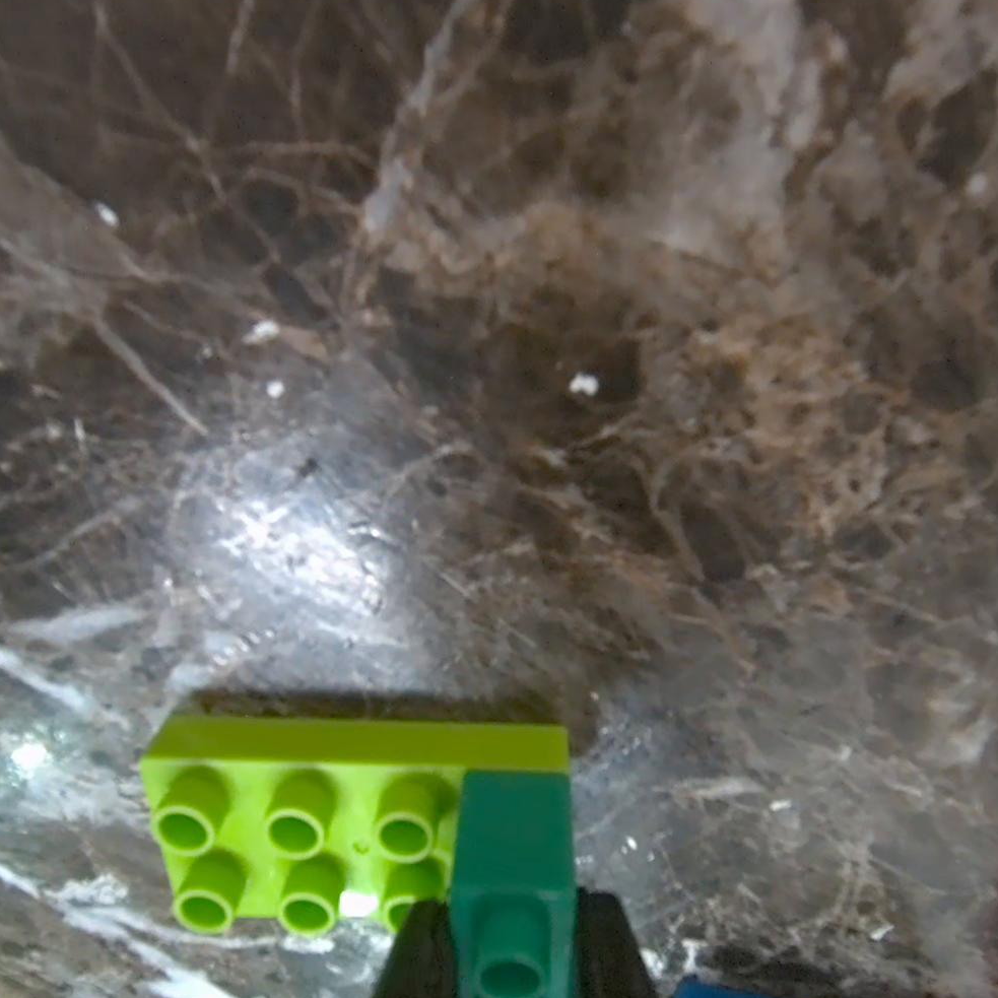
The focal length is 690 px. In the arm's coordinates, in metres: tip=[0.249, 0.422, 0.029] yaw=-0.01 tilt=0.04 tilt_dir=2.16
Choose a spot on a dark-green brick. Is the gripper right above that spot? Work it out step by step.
Dark-green brick: at (512, 845)
Spot straight below the gripper: (517, 935)
Gap right in the picture ≈ -0.001 m
Gap up in the picture ≈ 0.016 m
Picture right, in the arm's axes = (cos(yaw), sin(yaw)) = (cos(-0.01), sin(-0.01)) = (1.000, -0.010)
Picture up, in the arm's axes = (-sin(yaw), cos(yaw)) = (0.010, 1.000)
Move = gap right × picture right + gap up × picture up = -0.001 × (1.000, -0.010) + 0.016 × (0.010, 1.000) = (-0.001, 0.016) m
Target = tip + move = (0.249, 0.422) + (-0.001, 0.016) = (0.248, 0.438) m
Length of the move = √((-0.001)² + 0.016²) = 0.016 m
Lined up (within 0.02 m)? 0.016 < 0.02, so yes
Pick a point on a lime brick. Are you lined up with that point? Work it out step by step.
Lime brick: at (302, 837)
Spot straight below the gripper: (517, 935)
Gap right in the picture ≈ -0.033 m
Gap up in the picture ≈ 0.007 m
Picture right, in the arm's axes = (cos(yaw), sin(yaw)) = (cos(-0.01), sin(-0.01)) = (1.000, -0.010)
Picture up, in the arm's axes = (-sin(yaw), cos(yaw)) = (0.010, 1.000)
Move = gap right × picture right + gap up × picture up = -0.033 × (1.000, -0.010) + 0.007 × (0.010, 1.000) = (-0.033, 0.007) m
Target = tip + move = (0.249, 0.422) + (-0.033, 0.007) = (0.216, 0.429) m
Length of the move = √((-0.033)² + 0.007²) = 0.034 m
Lined up (within 0.02 m)? 0.034 ≥ 0.02, so no
